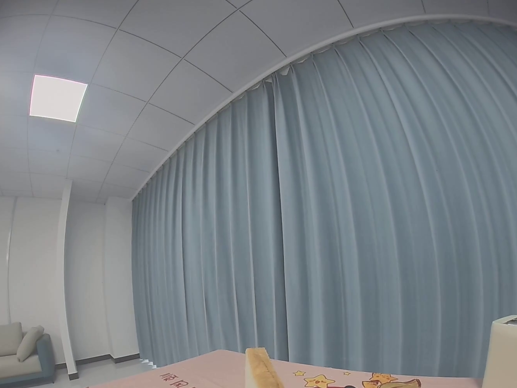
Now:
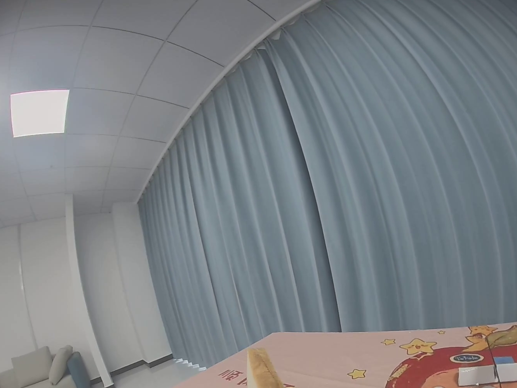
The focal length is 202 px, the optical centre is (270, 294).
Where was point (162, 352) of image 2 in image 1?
[129, 350]
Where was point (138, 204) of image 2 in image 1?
[133, 202]
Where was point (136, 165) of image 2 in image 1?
[137, 166]
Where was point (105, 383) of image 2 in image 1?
[69, 370]
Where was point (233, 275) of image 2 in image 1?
[204, 290]
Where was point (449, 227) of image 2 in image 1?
[395, 278]
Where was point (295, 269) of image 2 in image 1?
[257, 295]
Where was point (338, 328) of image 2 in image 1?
[286, 355]
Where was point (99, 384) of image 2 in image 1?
[63, 370]
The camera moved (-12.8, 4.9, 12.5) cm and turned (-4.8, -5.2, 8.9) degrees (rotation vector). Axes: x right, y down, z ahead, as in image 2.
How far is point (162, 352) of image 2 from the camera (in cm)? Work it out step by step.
Same point in image 1: (129, 350)
Lens distortion: too large to triangulate
Depth by eye ≈ 317.0 cm
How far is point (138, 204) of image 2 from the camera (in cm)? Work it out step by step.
Same point in image 1: (133, 202)
Lens distortion: too large to triangulate
Depth by eye ≈ 303.6 cm
